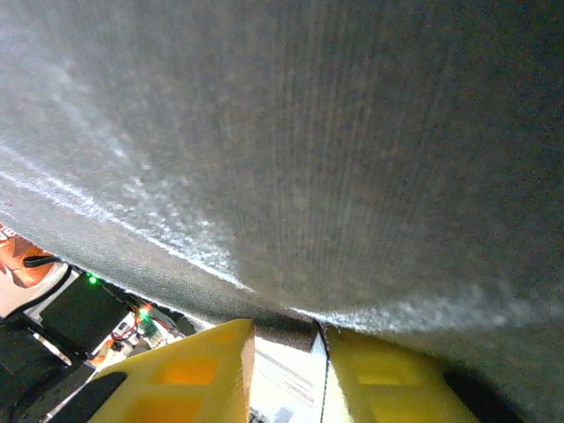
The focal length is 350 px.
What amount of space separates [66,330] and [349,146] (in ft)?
1.114

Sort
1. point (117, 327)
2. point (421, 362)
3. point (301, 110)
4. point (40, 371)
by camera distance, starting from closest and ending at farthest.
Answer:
point (301, 110) < point (421, 362) < point (40, 371) < point (117, 327)

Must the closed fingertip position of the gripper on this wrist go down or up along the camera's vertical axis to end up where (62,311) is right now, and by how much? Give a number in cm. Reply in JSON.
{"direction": "down", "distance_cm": 5.5}

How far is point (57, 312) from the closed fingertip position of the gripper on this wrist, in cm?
29.4

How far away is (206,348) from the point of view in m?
0.073

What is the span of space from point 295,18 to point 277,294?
0.061 metres

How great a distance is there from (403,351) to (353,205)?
0.131 ft

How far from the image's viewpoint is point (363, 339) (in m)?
0.076

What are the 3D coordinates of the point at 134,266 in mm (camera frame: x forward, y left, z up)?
(117, 50, -19)

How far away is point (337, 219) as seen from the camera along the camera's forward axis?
5.3cm

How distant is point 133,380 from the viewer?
0.201 ft

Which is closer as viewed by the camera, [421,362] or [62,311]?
[421,362]

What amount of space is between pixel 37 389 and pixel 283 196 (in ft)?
1.061

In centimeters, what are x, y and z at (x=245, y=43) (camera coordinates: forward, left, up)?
(3.9, 0.4, 1.9)

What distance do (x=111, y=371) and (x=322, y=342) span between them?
4.9cm

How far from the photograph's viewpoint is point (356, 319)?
73 millimetres

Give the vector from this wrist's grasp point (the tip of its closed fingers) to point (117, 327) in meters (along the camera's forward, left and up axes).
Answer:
(0.257, 0.167, -0.084)

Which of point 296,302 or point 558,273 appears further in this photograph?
point 296,302

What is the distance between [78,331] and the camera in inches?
11.97

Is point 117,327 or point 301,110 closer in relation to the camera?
point 301,110

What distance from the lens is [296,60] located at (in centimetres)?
3.8

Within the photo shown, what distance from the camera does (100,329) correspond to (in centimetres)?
31.7

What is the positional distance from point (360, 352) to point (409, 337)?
10mm

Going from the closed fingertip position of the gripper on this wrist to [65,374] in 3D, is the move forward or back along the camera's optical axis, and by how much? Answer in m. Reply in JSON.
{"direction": "forward", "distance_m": 0.193}

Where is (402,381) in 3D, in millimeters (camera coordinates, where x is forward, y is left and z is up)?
(64, -23, -32)

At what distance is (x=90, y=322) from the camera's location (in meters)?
0.311

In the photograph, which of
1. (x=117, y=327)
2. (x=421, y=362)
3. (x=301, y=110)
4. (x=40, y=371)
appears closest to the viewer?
(x=301, y=110)
